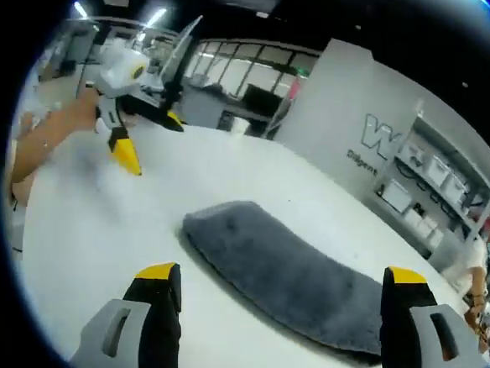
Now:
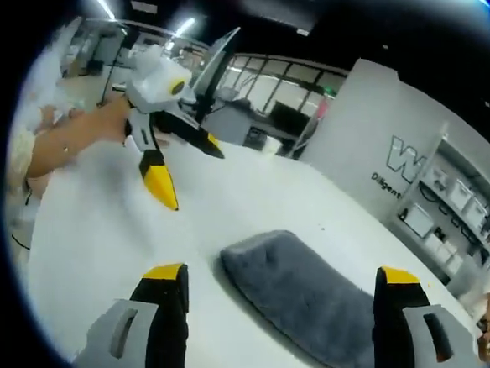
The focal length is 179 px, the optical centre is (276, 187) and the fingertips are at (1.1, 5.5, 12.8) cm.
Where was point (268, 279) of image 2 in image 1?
[229, 244]
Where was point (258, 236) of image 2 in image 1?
[221, 205]
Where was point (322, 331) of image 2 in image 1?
[284, 294]
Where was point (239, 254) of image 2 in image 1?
[201, 220]
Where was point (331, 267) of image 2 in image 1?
[296, 236]
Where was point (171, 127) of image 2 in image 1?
[135, 108]
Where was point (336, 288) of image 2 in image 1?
[299, 254]
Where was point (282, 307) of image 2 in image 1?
[242, 270]
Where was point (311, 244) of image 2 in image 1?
[276, 215]
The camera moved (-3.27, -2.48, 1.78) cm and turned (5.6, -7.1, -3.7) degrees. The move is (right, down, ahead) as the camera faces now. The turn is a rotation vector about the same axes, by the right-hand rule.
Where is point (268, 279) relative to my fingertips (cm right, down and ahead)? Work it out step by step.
Same point in image 1: (229, 244)
Lens distortion: too large to triangulate
Estimated depth ≈ 21.6 cm
Right of the camera ≈ -1.0 cm
Down from the camera ≈ 12.2 cm
From the fingertips = (right, down, depth) - fingertips = (-1.0, 12.2, 21.6) - (1.1, 5.5, 12.8) = (-2.1, 6.7, 8.8) cm
Would the fingertips close on that exact spot? no
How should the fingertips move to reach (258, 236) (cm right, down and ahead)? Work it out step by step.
Same point in image 1: (221, 205)
Lens distortion: too large to triangulate
Estimated depth ≈ 27.8 cm
Right of the camera ≈ -2.9 cm
Down from the camera ≈ 7.8 cm
From the fingertips = (right, down, depth) - fingertips = (-2.9, 7.8, 27.8) - (1.1, 5.5, 12.8) = (-4.0, 2.3, 15.0) cm
Would the fingertips close on that exact spot? no
